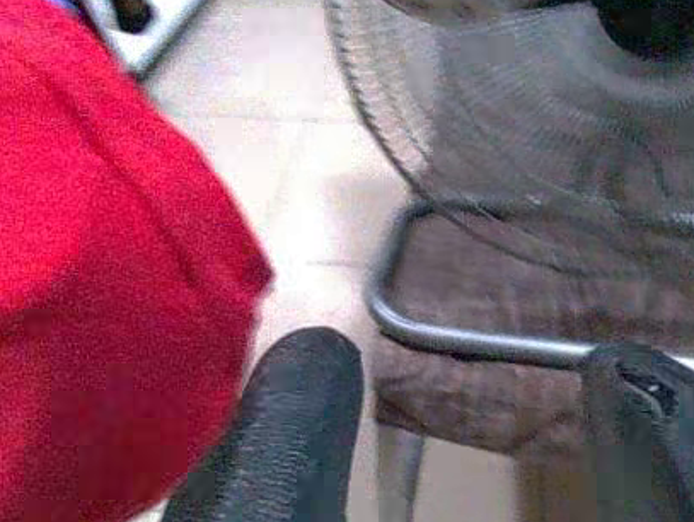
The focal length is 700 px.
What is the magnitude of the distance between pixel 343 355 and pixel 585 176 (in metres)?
0.45

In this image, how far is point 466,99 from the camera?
0.50 m

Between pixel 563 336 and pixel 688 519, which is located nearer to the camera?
pixel 688 519

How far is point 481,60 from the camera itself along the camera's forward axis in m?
0.48

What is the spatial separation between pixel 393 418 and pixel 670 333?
264 mm

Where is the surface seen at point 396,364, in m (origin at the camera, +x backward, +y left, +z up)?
(-0.596, -0.043, -0.091)

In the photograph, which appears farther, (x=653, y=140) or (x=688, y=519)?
(x=653, y=140)

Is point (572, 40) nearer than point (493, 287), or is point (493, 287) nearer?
point (572, 40)

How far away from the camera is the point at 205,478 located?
6.8cm

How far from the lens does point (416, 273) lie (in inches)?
26.02

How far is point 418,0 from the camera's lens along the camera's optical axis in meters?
0.18

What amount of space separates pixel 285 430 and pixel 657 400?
42mm

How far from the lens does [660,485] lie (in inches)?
2.67

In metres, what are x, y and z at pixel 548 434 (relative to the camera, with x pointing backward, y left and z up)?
(-0.592, -0.178, -0.155)

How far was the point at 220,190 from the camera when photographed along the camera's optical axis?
15.6 cm

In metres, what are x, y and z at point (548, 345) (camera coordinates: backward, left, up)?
(-0.581, -0.173, -0.073)

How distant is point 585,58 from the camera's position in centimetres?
46.0

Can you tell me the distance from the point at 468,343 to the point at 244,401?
1.712 feet

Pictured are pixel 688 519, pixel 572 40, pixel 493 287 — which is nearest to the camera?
pixel 688 519

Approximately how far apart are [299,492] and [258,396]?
0.057 ft

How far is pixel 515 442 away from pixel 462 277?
0.533 feet

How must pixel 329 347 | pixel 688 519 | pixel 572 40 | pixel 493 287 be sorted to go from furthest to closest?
pixel 493 287, pixel 572 40, pixel 329 347, pixel 688 519

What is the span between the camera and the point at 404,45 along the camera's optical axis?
496 millimetres
